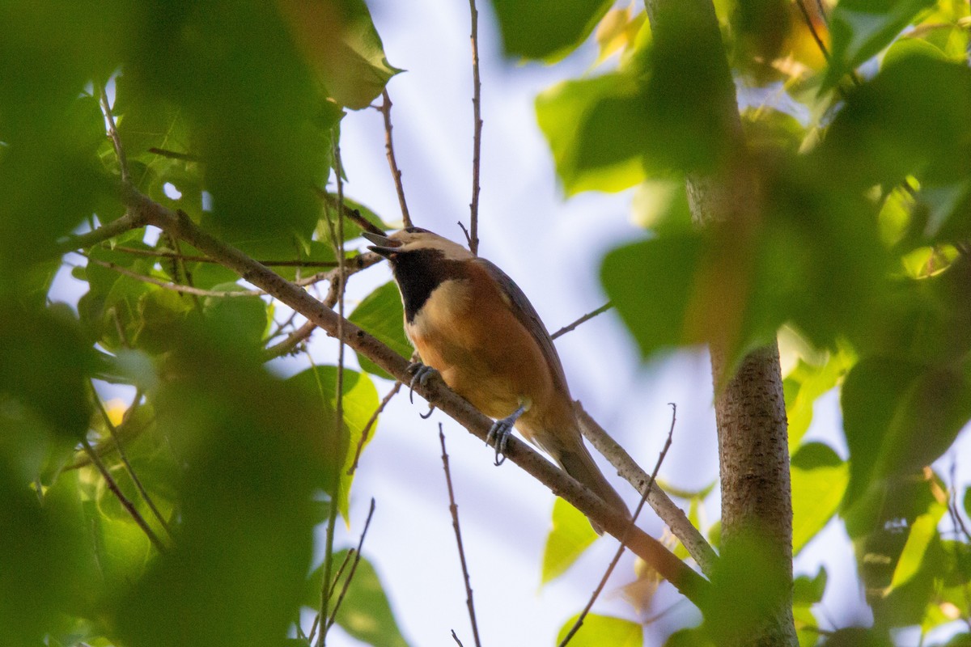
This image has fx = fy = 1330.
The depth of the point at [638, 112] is 0.204 m.
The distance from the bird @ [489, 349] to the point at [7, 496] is 0.298 m.
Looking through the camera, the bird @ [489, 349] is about 0.494 m away.
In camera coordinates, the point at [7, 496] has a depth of 0.207 m.
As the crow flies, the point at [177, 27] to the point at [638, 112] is 0.072 m.
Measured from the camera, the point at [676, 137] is 0.204 m away.
